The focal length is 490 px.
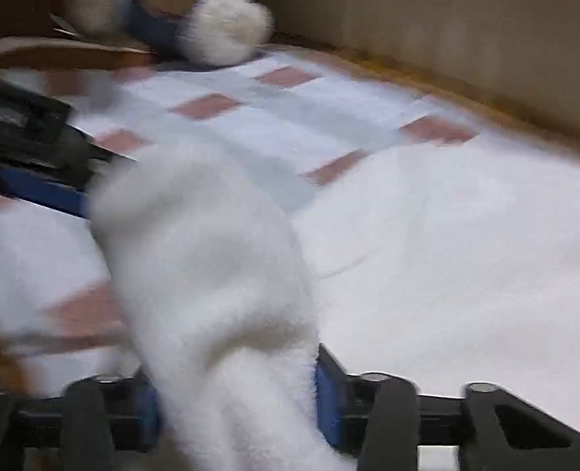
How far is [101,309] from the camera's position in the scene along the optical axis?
0.318 m

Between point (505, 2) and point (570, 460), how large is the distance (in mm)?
601

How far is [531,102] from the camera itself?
0.556 m

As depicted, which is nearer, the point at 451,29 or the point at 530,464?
the point at 530,464

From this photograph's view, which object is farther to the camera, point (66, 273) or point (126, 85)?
point (126, 85)

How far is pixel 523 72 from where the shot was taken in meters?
0.546

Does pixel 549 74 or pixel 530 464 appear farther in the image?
pixel 549 74

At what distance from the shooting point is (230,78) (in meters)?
0.662

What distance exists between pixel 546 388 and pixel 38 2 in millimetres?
715

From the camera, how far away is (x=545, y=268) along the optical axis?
0.307 m

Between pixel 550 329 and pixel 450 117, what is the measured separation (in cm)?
33.1

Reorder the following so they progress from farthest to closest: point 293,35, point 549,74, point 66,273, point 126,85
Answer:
point 293,35 > point 126,85 > point 549,74 > point 66,273

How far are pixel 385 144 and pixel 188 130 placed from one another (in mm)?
214

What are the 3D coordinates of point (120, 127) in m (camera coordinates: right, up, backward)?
(-0.198, 0.129, -0.550)

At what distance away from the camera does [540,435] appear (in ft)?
0.252

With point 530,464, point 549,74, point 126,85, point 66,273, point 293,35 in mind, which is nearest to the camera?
point 530,464

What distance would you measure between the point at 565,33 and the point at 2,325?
62.8 cm

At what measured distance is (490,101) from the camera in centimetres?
57.5

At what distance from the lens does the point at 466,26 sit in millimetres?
583

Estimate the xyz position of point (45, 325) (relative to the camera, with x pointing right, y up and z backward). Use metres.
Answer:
(-0.167, -0.062, -0.306)

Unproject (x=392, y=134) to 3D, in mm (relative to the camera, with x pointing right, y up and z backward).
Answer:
(108, 106, -504)

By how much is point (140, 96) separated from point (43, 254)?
0.331 meters

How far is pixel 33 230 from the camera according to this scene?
39.7cm
